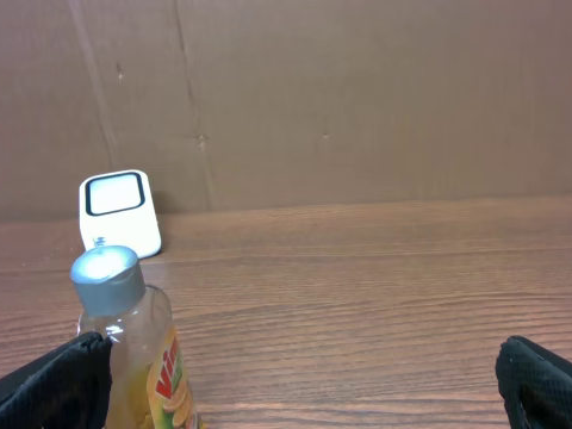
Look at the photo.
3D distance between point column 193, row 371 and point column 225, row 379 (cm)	3
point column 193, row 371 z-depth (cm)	34
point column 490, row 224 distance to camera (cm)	53
